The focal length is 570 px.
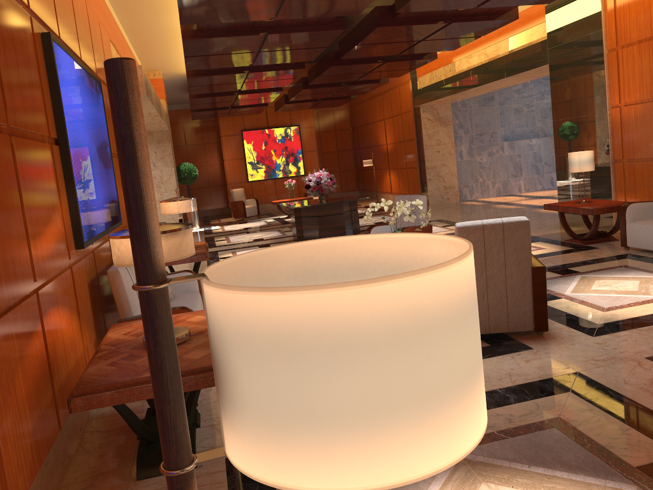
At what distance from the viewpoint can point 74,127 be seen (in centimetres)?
411

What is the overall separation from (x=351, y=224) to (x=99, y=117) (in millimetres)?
6766

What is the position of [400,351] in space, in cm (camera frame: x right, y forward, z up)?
(7, 50, -11)

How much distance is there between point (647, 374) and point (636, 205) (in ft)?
13.8

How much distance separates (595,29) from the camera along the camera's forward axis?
329 inches

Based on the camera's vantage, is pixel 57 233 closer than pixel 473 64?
Yes

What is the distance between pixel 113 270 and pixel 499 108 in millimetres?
14269

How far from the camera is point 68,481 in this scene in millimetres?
3025

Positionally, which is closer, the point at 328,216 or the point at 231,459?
the point at 231,459

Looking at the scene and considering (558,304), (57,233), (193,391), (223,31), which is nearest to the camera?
(193,391)

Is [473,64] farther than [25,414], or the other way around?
[473,64]

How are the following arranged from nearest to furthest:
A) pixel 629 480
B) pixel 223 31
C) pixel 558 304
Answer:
1. pixel 629 480
2. pixel 558 304
3. pixel 223 31

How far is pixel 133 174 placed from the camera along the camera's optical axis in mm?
549

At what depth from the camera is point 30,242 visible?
2.90 m

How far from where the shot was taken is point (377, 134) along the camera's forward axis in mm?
19088

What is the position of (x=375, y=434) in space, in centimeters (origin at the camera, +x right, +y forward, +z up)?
(4, 50, -19)

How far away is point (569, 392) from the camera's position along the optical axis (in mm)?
3404

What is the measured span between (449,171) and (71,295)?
13222mm

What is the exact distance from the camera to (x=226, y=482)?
284cm

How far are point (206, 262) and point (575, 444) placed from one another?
26.1ft

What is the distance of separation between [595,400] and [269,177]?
16.5 m

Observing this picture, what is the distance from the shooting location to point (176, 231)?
306 centimetres

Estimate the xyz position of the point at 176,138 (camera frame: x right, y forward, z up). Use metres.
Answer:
(-5.48, 20.61, 3.07)
